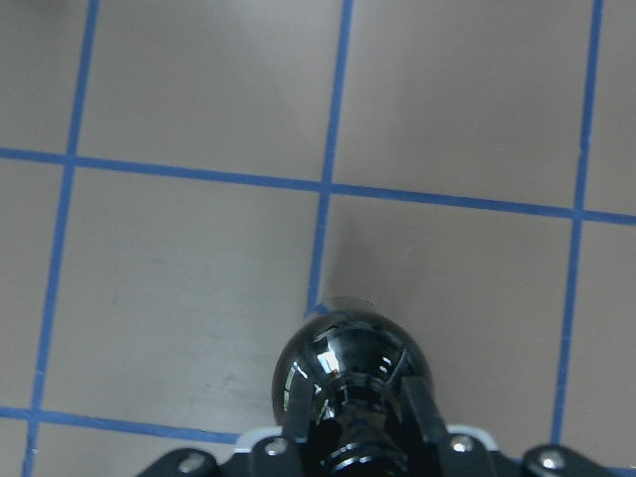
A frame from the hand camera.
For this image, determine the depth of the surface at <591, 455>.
roughly 16.9 inches
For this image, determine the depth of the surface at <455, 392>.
roughly 17.0 inches
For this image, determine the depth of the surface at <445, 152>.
roughly 17.2 inches
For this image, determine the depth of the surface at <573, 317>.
roughly 17.1 inches
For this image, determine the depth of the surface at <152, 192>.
roughly 17.1 inches
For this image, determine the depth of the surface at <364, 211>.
roughly 17.1 inches
